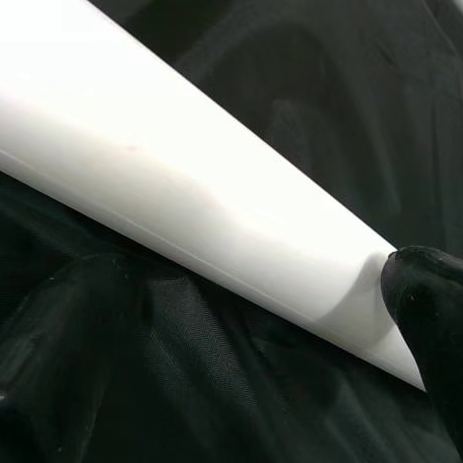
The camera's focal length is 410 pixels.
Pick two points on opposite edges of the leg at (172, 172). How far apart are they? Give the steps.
Actual size ≈ 3.6 cm
Opposite edges: (138, 241), (210, 99)
Size in the image = sqrt((210 - 138)^2 + (241 - 99)^2) = 159 px
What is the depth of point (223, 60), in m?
0.130
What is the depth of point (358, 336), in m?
0.115
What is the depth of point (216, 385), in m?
0.107
